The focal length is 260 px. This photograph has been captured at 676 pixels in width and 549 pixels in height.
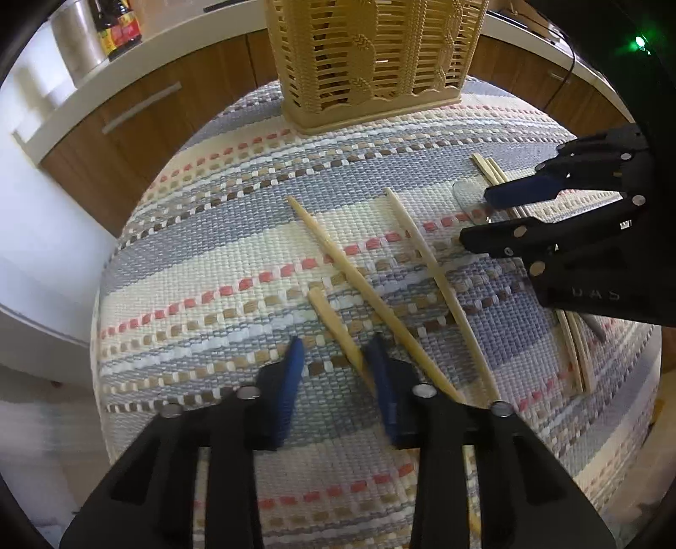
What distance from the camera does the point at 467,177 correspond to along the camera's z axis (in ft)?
0.55

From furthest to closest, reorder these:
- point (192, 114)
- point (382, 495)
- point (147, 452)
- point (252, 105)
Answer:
point (192, 114)
point (252, 105)
point (382, 495)
point (147, 452)

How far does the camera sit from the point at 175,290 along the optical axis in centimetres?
14.3

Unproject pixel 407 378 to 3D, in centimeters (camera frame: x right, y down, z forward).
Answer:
(2.6, 3.6, 8.8)

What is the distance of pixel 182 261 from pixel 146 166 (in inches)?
13.30

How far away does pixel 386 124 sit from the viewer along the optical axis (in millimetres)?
190

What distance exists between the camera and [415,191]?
16.3 cm

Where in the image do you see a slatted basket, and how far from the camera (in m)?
[372,63], 0.139 m

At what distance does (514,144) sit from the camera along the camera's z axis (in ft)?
0.61

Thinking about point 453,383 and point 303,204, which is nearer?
point 453,383

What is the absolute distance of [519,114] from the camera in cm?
21.0

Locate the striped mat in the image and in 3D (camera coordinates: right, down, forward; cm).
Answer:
[210, 262], at (-8.0, -1.1, 14.9)

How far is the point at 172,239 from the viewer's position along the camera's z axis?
0.16 metres

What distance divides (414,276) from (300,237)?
0.230ft

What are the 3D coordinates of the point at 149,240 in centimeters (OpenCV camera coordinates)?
(-14.3, -3.1, 15.7)

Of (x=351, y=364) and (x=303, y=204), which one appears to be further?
(x=303, y=204)

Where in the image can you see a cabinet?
(139,113)

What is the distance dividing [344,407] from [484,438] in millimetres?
73

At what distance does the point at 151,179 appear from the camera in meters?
0.35

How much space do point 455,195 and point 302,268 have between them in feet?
0.38
